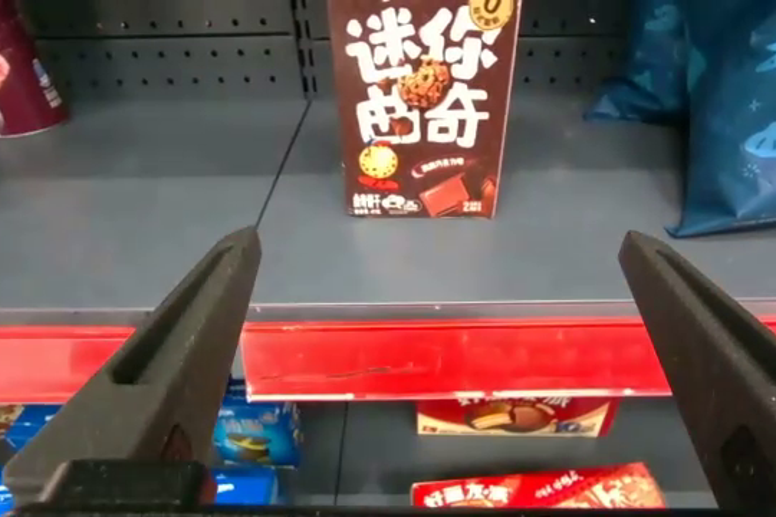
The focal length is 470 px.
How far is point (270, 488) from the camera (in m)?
0.430
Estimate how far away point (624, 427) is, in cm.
58.6
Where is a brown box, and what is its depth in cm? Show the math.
Location: (423, 50)
Edge pixels: (339, 108), (507, 108)
Span in pixels = 507 − 339 = 168 px
True span ≈ 8.6 cm
Depth = focal length × true span ÷ span in pixels = 470 × 8.6 ÷ 168 = 24.1 cm
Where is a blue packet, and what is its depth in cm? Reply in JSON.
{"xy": [644, 95], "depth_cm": 35.3}
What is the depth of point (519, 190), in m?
0.298
